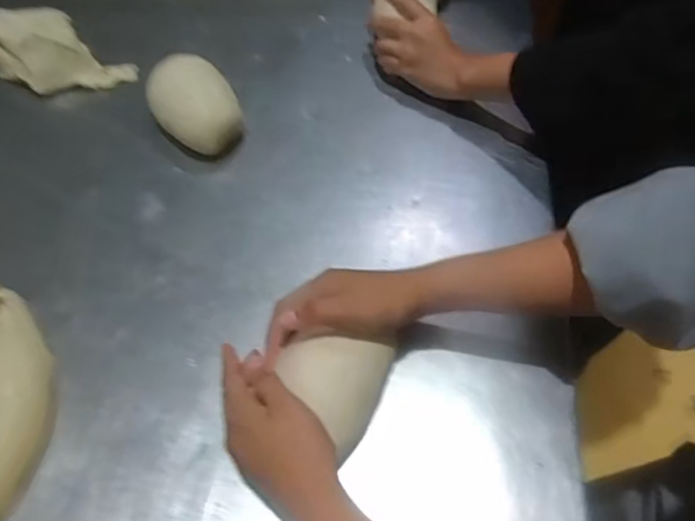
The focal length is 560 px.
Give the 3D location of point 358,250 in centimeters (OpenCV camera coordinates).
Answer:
(1.1, -1.1, 56.2)

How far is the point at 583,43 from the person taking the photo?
1.743 feet

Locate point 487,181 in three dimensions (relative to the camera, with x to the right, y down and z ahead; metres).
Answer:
(0.149, -0.084, 0.597)

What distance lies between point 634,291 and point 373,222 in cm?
26.9

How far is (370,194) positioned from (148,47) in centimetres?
42.1

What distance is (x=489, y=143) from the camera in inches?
24.58

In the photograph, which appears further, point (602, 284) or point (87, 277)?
point (87, 277)

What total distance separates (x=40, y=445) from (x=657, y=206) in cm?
49.6

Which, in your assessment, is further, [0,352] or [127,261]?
[127,261]

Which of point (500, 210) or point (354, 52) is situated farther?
point (354, 52)

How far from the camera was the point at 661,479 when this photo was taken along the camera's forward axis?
21.93 inches

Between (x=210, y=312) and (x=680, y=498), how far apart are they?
0.474 m

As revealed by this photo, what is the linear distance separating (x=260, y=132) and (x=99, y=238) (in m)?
0.210

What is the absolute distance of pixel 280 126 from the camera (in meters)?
0.649

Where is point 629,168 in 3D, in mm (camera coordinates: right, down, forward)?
(312, -102, 621)

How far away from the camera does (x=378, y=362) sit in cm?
44.6

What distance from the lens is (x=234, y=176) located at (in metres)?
0.617

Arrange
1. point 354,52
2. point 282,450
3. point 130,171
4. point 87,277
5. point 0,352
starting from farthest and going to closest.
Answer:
point 354,52 > point 130,171 > point 87,277 > point 0,352 > point 282,450

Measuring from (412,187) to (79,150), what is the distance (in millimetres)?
372

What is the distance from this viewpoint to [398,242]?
56.3 cm

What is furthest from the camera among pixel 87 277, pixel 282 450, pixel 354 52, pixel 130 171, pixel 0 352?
pixel 354 52

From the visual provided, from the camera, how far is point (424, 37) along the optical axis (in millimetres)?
618

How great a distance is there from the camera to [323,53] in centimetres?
71.0
